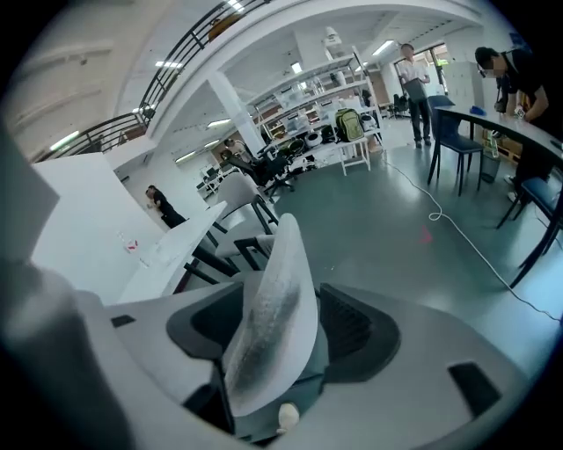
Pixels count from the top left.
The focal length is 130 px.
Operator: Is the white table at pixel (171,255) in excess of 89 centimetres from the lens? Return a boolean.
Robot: False
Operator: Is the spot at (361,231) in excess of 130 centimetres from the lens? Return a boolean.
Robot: False
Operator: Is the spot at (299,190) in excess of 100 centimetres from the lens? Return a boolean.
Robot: True
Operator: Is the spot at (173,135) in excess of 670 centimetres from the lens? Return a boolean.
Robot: False
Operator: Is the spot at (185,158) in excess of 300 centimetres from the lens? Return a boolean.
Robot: True
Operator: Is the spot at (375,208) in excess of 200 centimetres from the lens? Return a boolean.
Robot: False
